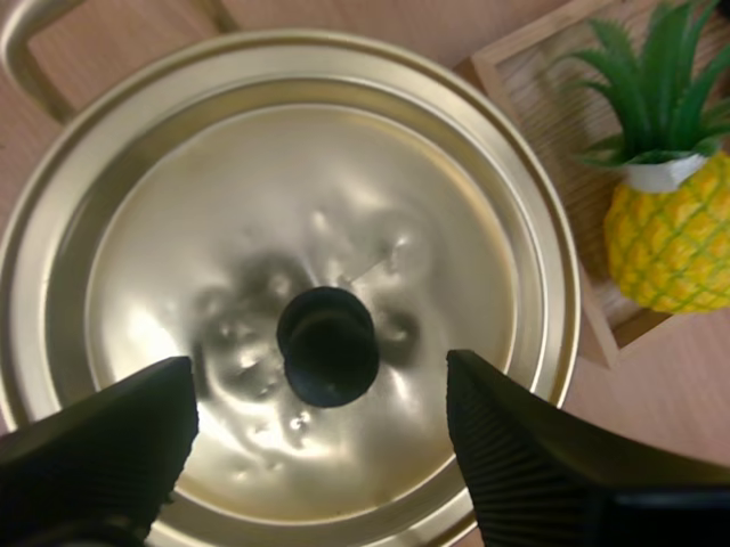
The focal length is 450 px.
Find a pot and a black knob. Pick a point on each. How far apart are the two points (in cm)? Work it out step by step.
Pot: at (456, 251), depth ≈ 14.0 cm
Black knob: at (327, 348), depth ≈ 10.5 cm
Offset in the image plane ≈ 4.4 cm
Depth offset = 14.0 - 10.5 = 3.5 cm
Distance = √(offset in the image plane² + depth offset²) = √(4.4² + 3.5²) = 5.6 cm
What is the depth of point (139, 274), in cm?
12.4
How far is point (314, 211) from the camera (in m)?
0.128
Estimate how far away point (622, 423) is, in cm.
24.7
